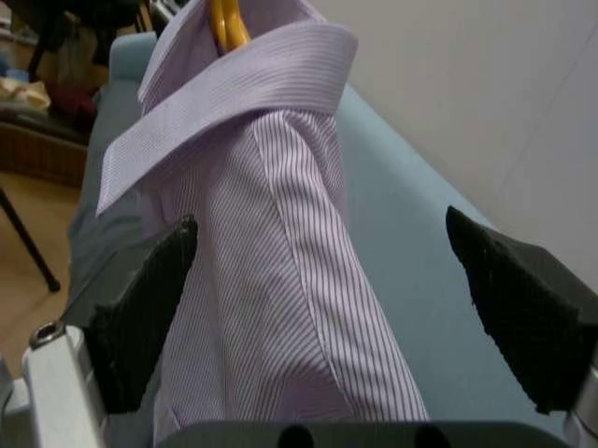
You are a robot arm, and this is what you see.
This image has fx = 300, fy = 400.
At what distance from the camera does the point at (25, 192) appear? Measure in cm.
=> The depth is 119.1 cm.
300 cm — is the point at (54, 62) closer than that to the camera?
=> Yes
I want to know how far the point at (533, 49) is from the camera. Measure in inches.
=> Depth: 19.8 in.
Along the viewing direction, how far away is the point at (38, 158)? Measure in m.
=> It's 1.220 m away.
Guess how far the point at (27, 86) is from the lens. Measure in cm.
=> 118.6 cm or so.
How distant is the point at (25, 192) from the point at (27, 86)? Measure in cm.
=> Around 31.6 cm.
